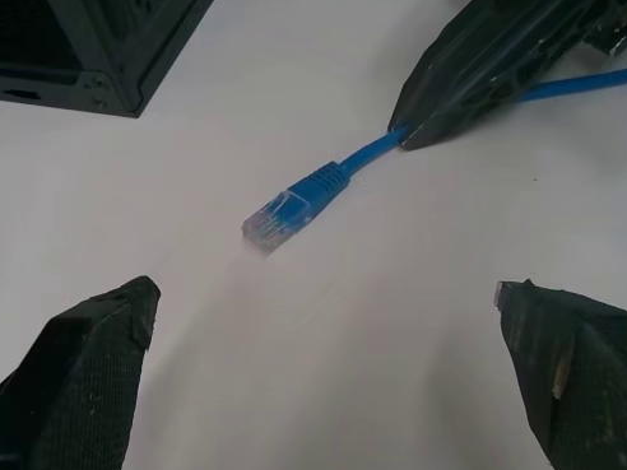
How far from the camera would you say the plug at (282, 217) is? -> 0.168 metres
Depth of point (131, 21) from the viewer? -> 0.202 metres
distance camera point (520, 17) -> 0.158 metres
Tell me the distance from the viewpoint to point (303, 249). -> 0.167 metres
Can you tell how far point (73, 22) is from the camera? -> 0.182 metres
